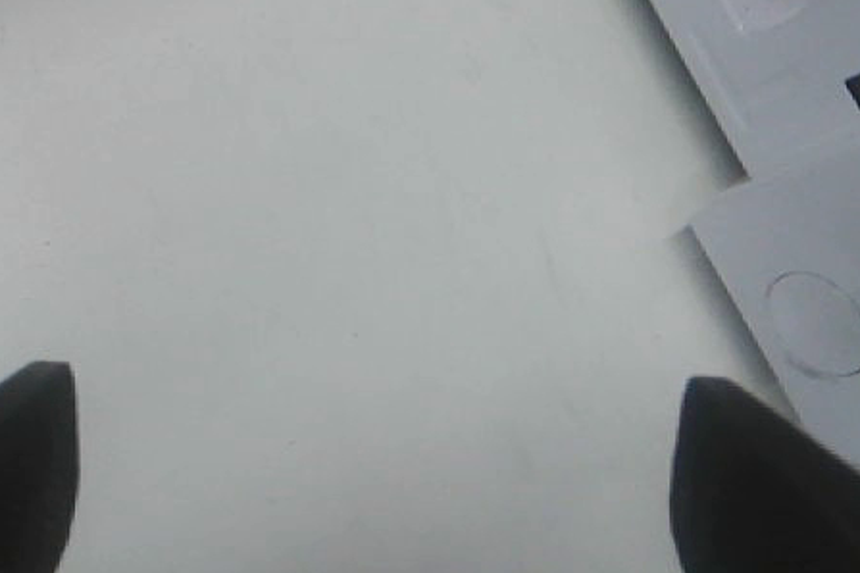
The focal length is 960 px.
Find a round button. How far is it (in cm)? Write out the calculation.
Position in the image: (822, 329)
Endpoints: (795, 274), (846, 376)
Size in pixels = √((846 − 795)² + (376 − 274)²) = 114 px
True size ≈ 3.4 cm
Distance from the camera = focal length × true size / size in pixels = 960 × 3.4 / 114 = 28.6 cm
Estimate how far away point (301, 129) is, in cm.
30.4
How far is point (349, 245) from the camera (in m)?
0.298
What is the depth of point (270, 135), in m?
0.300
